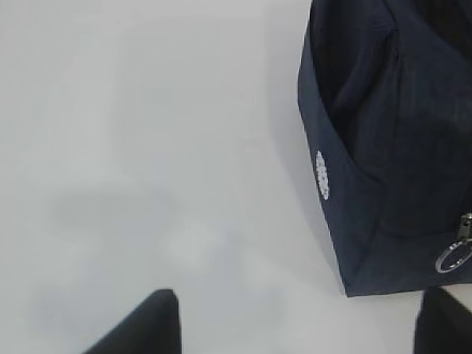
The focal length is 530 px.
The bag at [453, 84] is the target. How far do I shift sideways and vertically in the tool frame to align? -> right by 76 mm, then up by 27 mm
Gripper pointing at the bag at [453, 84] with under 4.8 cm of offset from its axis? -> no
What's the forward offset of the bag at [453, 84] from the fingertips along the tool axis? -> 152 mm
